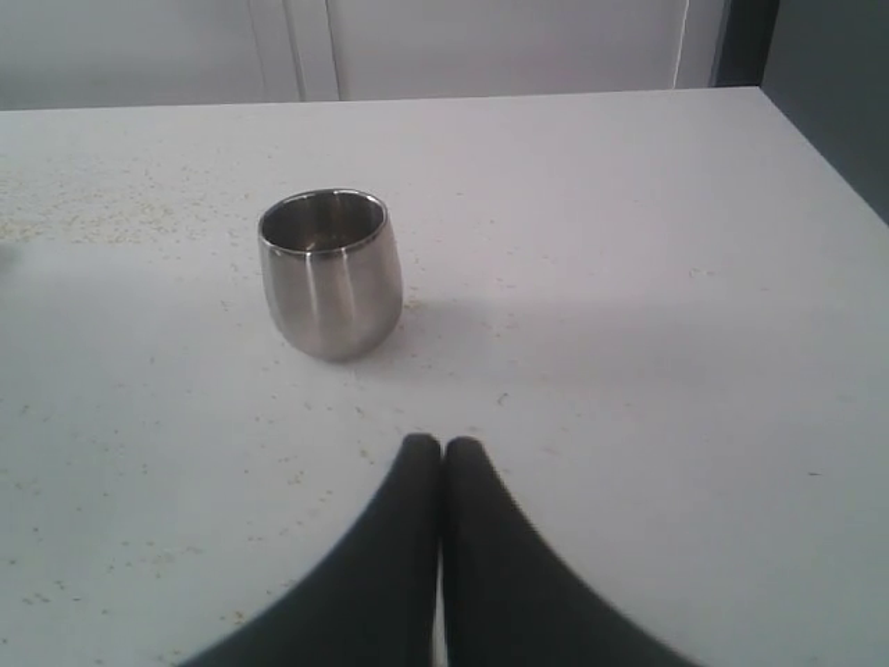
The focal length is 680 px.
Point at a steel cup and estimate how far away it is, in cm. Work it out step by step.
Position in the image: (329, 275)
Opposite edges: (319, 190), (343, 360)
Size in pixels = sqrt((343 - 319)**2 + (360 - 190)**2) = 172 px
Actual size ~ 9.8 cm
Distance from the camera = focal length * actual size / size in pixels = 680 * 9.8 / 172 = 38.7 cm
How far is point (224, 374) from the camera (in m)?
0.390
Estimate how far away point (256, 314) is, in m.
0.434
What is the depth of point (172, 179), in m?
0.595
